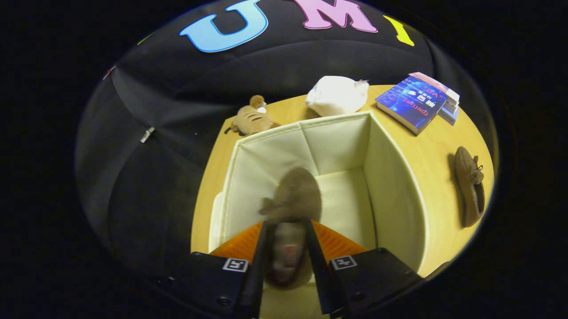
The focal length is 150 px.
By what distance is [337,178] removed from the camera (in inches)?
11.05

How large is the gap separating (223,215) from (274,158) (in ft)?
0.436

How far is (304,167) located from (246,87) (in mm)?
502

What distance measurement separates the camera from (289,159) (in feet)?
0.792

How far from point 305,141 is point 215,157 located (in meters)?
0.398

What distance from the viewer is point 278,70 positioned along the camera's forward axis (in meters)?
0.457

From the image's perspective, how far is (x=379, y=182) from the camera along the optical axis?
0.184 m

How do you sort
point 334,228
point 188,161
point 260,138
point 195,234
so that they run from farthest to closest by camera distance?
point 188,161, point 195,234, point 334,228, point 260,138

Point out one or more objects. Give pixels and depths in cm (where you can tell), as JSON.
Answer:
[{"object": "white plush toy", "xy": [336, 95], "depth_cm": 29.6}, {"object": "table", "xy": [439, 145]}, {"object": "small striped plush toy", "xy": [252, 118], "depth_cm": 40.6}, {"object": "brown moccasin shoe", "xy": [294, 194]}, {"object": "cream fabric storage box", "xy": [390, 185], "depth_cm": 14.5}]

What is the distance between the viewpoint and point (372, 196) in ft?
0.726

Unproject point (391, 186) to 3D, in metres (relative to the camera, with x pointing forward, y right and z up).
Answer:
(0.142, 0.125, -0.029)

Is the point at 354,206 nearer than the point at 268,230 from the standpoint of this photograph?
No

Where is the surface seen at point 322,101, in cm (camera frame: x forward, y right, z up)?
(31.0, 8.4, 17.6)

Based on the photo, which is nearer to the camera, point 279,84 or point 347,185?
point 347,185

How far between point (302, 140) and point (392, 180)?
5.41 inches

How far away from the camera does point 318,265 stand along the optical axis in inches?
2.68

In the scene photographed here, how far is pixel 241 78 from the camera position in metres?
0.473

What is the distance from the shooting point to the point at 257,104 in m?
0.477
